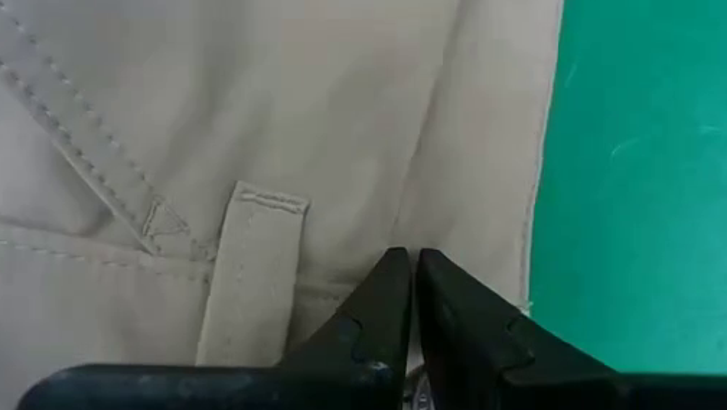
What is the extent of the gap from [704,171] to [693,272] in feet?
0.089

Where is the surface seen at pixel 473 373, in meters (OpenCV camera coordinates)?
(0.015, 0.023, 0.066)

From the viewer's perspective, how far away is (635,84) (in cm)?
12.4

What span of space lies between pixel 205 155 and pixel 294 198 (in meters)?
0.022

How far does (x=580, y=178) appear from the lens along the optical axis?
12.4cm

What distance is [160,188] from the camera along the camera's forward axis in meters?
0.103

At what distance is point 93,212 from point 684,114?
0.488 feet

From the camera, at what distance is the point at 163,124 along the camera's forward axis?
4.03 inches

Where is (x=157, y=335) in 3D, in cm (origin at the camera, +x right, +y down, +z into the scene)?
(-4.6, 2.9, 10.4)

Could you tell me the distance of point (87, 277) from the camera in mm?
101

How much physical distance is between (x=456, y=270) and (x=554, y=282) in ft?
0.150

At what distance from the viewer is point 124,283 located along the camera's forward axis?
102mm

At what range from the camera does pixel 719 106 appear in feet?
0.406

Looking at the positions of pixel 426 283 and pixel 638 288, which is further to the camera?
pixel 638 288

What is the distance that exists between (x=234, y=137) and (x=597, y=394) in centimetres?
8.9

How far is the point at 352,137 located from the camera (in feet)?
0.367

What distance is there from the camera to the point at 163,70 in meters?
0.102

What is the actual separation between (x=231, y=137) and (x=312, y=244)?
1.22 inches

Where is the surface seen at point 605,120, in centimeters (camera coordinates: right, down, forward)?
(6.4, -2.2, 12.4)
